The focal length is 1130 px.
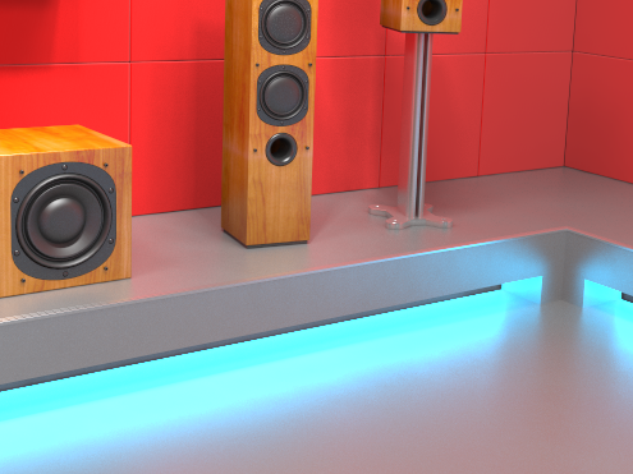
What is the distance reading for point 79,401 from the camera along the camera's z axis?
2.94 m

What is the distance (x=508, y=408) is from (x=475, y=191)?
1492mm

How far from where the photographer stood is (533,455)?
2.67m

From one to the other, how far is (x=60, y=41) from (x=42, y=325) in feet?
3.44

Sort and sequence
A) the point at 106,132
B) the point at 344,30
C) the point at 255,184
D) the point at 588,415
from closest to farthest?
the point at 588,415, the point at 255,184, the point at 106,132, the point at 344,30

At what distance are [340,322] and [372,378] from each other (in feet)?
1.52

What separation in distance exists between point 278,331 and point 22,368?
2.83ft

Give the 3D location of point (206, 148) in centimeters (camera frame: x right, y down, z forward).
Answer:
(-36, -30, 383)

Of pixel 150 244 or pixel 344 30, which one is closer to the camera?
pixel 150 244

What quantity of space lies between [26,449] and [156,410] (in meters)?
0.34

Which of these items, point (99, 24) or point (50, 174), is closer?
point (50, 174)

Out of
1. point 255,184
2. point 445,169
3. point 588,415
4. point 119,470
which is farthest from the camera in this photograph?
point 445,169

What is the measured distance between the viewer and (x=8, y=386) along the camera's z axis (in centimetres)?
301

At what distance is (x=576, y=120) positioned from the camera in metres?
4.73

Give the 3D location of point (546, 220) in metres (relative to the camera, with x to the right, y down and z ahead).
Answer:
(0.79, -0.06, 3.86)

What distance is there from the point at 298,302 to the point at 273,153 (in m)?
0.50

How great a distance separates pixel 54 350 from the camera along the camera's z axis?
2832mm

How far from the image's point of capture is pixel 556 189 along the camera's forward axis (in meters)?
4.36

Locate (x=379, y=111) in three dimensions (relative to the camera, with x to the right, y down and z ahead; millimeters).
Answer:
(232, -466, 4198)

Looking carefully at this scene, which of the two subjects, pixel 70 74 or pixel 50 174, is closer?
pixel 50 174

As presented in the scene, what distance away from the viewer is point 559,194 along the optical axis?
168 inches

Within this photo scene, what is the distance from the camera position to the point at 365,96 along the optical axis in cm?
414

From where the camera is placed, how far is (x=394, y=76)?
13.8 feet
